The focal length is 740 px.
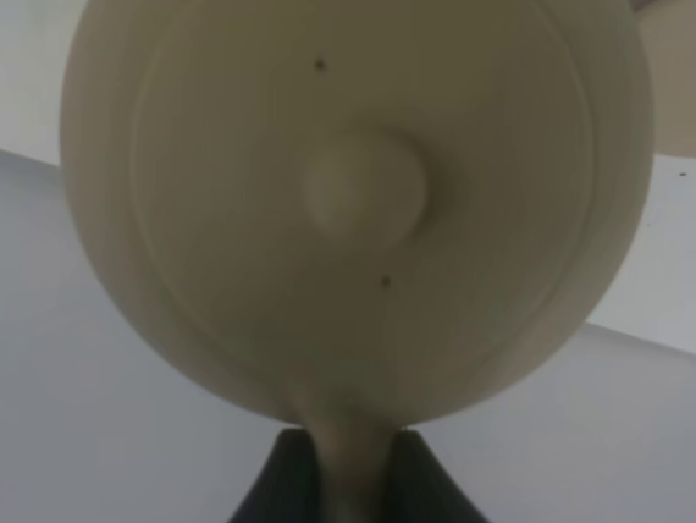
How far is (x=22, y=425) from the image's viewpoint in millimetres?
368

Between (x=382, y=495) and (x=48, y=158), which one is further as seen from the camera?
(x=48, y=158)

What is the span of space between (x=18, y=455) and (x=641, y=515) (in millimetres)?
413

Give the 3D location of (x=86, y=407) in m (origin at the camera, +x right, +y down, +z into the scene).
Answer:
(-0.133, 0.074, 0.375)

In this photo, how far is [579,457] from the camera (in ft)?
1.662

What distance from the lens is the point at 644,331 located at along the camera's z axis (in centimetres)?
50.5

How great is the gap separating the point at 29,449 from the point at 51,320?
0.067m

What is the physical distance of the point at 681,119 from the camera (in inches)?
9.51

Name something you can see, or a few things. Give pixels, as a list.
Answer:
- brown teapot (357,188)

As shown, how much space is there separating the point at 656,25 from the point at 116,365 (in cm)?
28.9

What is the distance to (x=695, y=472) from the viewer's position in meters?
0.545

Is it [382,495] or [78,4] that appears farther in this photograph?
[78,4]

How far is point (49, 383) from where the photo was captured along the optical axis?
1.205 feet

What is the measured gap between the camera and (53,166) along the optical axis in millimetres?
336

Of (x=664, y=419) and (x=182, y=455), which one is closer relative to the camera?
(x=182, y=455)

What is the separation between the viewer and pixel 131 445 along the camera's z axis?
386mm

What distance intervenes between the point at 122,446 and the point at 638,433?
349mm

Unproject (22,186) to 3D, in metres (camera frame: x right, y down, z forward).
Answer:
(-0.148, -0.034, 0.338)
